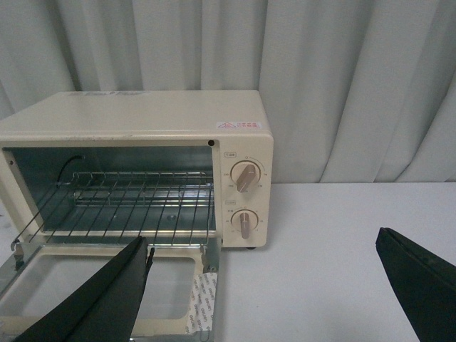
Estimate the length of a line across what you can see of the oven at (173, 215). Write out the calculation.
True size ≈ 35.1 cm
Edge pixels: (8, 215), (267, 215)
Apparent size = 267 − 8 = 259 px
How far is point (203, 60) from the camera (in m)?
0.468
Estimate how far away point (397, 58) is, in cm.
44.1
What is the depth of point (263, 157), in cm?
33.8
